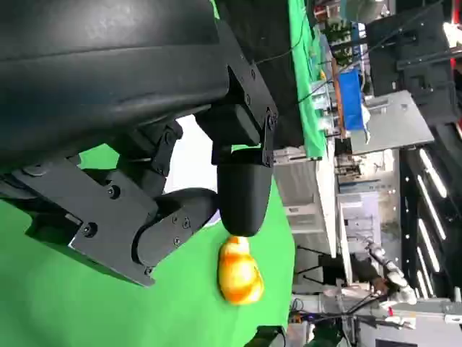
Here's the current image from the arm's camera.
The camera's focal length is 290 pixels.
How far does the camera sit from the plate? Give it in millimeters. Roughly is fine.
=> The depth of the plate is 358 millimeters.
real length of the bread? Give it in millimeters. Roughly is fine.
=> Based on the photo, the length of the bread is estimated at 90 millimeters.
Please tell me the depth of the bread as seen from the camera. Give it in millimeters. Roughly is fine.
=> In camera coordinates, the bread has a depth of 385 millimeters.
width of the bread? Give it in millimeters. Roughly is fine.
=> The width of the bread is 59 millimeters.
